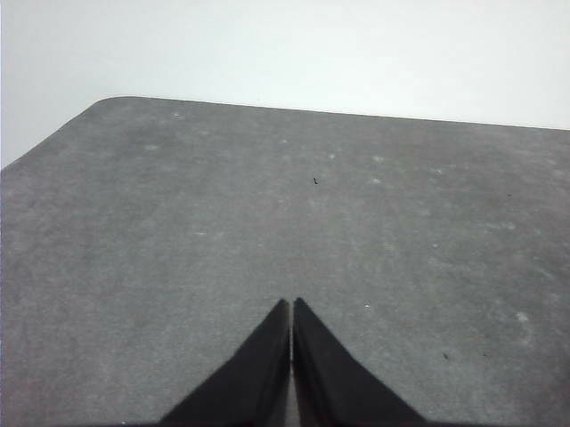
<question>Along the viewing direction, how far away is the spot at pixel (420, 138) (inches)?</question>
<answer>25.3</answer>
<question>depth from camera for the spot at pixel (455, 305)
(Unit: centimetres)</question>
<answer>31.6</answer>
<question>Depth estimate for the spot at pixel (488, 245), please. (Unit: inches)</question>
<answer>15.5</answer>
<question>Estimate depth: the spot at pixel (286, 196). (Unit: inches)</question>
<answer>17.5</answer>
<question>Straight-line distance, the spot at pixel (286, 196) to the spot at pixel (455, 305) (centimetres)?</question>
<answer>20.7</answer>
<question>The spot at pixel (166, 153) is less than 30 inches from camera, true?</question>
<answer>Yes.</answer>
